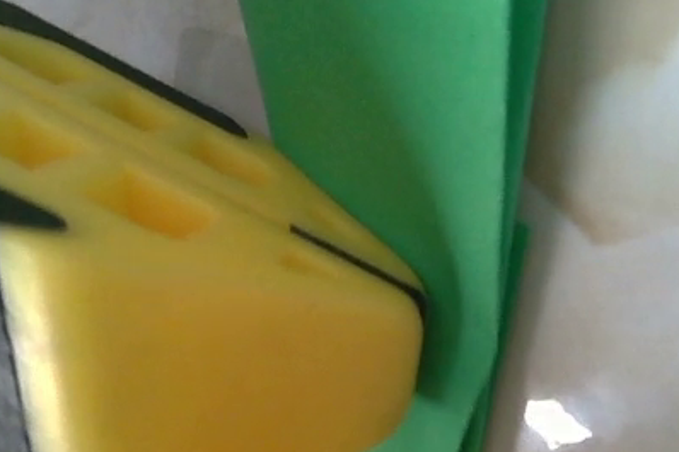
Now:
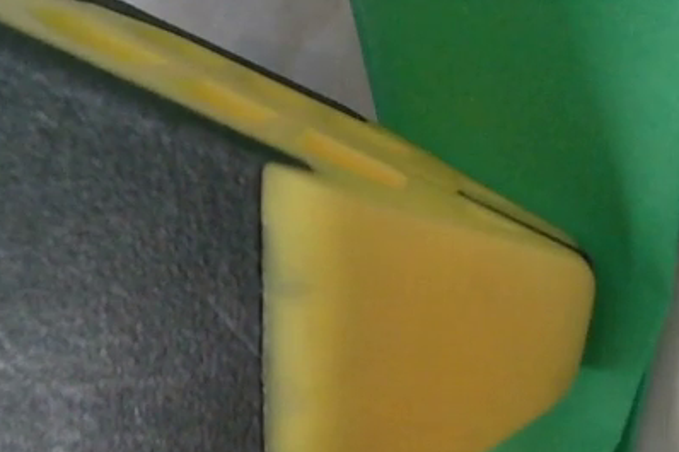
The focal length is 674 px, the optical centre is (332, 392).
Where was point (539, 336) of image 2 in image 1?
[362, 375]
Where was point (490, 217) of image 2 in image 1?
[317, 254]
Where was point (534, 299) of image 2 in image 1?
[350, 340]
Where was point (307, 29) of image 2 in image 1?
[214, 33]
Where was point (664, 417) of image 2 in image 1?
out of view
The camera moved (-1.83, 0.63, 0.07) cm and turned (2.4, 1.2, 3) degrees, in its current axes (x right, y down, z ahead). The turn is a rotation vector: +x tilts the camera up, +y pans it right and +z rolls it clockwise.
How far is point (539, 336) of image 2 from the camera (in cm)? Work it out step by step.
Match in image 1: (362, 375)
Lens distortion: small
Without the rotation = (362, 375) rotated by (-2.4, -1.2, -3) degrees = (348, 402)
Disparity in x = 348 - 539 = -191 px
Pixels from centre = 348 - 332 = 16 px
Depth = (focal length * move right - pixels from centre * move ahead) / disparity = (674 * (-1.83) - 16 * 0.07) / (-191) = (-1233.42 - 1.12) / (-191) = -1234.54 / (-191) = 6.5 cm
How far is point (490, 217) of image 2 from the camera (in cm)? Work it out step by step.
Match in image 1: (317, 254)
Lens distortion: small
Without the rotation = (317, 254) rotated by (-2.4, -1.2, -3) degrees = (297, 284)
Disparity in x = 297 - 490 = -193 px
Pixels from centre = 297 - 332 = -35 px
Depth = (focal length * move right - pixels from centre * move ahead) / disparity = (674 * (-1.83) - (-35) * 0.07) / (-193) = (-1233.42 - (-2.45)) / (-193) = -1230.97 / (-193) = 6.4 cm
